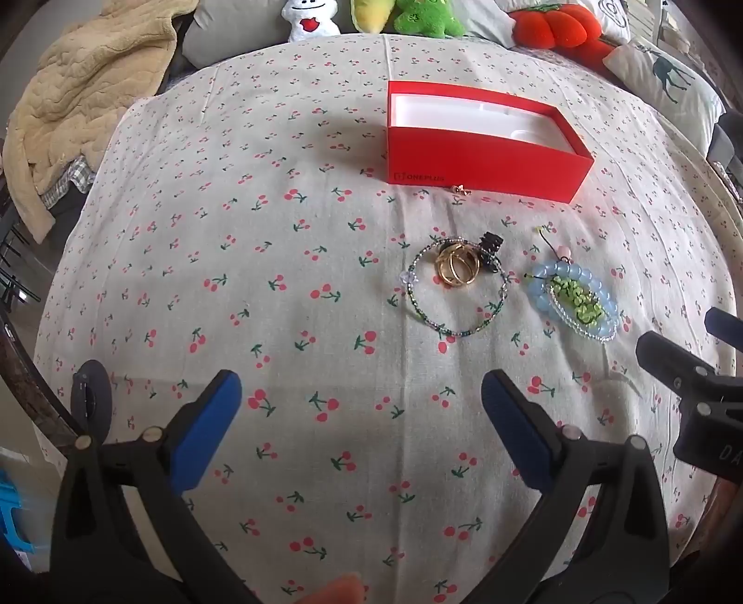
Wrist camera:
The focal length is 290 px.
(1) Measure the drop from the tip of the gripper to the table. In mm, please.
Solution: 18 millimetres
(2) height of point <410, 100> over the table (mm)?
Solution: 43 millimetres
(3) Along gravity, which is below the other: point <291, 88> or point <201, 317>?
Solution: point <201, 317>
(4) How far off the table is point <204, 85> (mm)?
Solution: 48 millimetres
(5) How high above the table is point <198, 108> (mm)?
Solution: 20 millimetres
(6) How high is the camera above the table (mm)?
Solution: 148 millimetres
